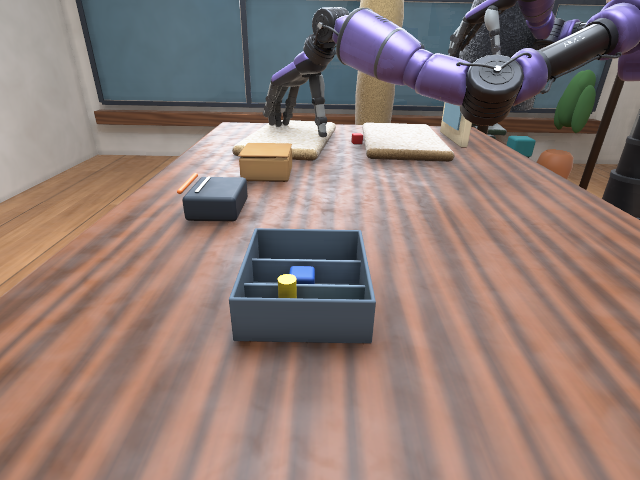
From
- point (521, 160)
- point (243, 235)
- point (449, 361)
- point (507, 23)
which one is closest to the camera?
point (449, 361)

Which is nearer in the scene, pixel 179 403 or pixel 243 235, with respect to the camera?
pixel 179 403

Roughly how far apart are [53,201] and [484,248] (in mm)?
3312

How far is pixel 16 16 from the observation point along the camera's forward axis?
3.054m

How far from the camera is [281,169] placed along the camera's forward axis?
0.929m

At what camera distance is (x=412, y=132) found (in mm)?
1347

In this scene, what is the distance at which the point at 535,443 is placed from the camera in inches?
13.18

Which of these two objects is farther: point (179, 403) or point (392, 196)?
point (392, 196)

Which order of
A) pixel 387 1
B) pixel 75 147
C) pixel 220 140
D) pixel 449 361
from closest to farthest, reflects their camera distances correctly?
pixel 449 361 < pixel 220 140 < pixel 387 1 < pixel 75 147

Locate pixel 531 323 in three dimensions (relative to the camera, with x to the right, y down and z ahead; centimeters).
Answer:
(26.4, 10.4, 48.0)

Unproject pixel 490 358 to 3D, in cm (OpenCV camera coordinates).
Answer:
(18.9, 13.1, 42.5)

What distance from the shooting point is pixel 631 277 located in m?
0.581

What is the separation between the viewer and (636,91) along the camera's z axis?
3.872 metres

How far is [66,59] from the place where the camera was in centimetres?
366.0

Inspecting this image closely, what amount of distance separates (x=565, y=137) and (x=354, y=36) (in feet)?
13.353

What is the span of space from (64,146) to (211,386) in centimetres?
414.1

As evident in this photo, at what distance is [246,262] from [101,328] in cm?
18.6

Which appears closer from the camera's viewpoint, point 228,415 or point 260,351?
point 228,415

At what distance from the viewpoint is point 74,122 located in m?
3.795

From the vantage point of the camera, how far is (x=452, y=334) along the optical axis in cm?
45.9

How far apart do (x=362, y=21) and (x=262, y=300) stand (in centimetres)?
81.2

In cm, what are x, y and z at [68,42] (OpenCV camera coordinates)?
(-241.0, -189.3, 368.4)

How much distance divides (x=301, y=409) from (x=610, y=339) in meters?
0.377
